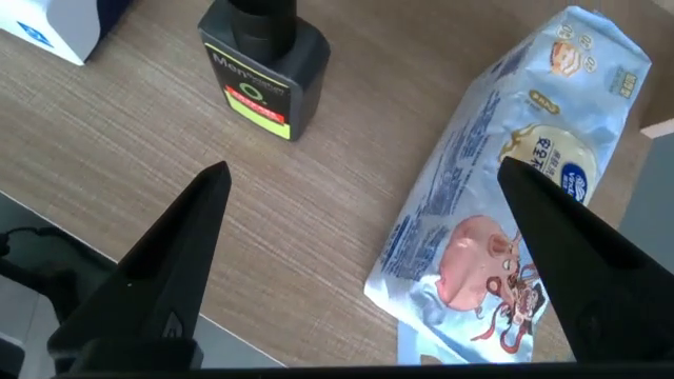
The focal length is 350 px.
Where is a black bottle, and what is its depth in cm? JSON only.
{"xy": [268, 48], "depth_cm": 17.2}
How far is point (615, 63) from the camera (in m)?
0.203
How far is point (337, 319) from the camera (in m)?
0.256
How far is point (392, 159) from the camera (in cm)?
28.4
